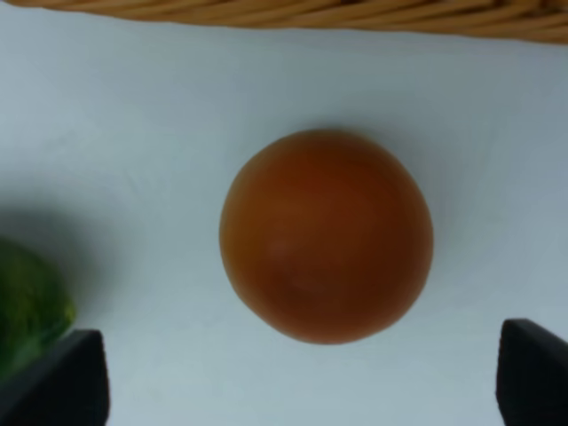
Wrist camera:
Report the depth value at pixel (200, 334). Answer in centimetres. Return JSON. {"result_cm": 21.2}
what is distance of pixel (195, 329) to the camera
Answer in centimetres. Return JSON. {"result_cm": 21.2}
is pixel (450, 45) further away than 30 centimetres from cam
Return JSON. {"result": false}
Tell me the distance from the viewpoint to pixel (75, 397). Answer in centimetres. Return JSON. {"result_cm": 10.4}
